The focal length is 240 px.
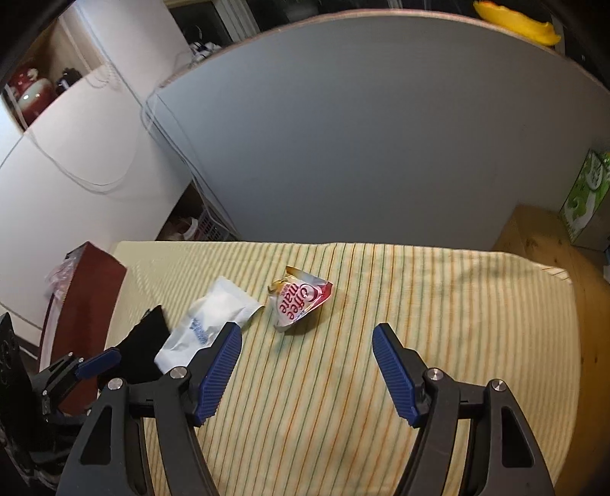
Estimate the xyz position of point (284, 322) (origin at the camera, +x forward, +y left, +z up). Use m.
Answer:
(0.192, 0.019, -0.048)

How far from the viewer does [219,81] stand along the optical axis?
364 mm

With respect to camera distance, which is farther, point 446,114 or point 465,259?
point 446,114

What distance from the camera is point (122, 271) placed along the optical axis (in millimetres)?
327

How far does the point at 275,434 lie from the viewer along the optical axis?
0.158m

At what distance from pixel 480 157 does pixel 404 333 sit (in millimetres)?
452

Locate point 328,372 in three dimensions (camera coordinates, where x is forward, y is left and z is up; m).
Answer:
(0.175, -0.017, -0.086)

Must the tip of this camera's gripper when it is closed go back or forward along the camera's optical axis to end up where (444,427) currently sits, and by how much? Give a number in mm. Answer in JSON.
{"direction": "back", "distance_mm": 82}

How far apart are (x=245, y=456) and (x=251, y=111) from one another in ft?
1.915

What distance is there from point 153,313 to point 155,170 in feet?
1.591

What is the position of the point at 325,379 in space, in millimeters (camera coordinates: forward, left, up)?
(172, -15, -92)

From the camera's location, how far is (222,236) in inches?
33.78

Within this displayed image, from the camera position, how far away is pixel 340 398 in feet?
0.530

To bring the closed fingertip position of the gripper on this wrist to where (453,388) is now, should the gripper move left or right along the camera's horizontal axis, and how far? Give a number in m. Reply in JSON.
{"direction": "right", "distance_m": 0.050}

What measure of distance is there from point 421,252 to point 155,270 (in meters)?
0.356

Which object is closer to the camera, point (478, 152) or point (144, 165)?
point (478, 152)

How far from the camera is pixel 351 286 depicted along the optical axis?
0.673ft

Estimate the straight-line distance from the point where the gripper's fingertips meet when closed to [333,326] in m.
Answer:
0.069

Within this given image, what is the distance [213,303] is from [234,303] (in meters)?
0.023

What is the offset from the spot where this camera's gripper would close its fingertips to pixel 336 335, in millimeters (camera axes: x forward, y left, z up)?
(60, -23, -22)

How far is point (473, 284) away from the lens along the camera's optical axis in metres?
0.171

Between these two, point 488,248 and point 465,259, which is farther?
point 488,248

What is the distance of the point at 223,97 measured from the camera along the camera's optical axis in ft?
1.315

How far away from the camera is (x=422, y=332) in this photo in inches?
6.62

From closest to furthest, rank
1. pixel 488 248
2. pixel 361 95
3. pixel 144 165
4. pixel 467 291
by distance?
pixel 467 291 → pixel 361 95 → pixel 144 165 → pixel 488 248

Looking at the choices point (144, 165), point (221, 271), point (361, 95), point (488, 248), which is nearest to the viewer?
point (221, 271)

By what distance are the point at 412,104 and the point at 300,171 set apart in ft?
1.064
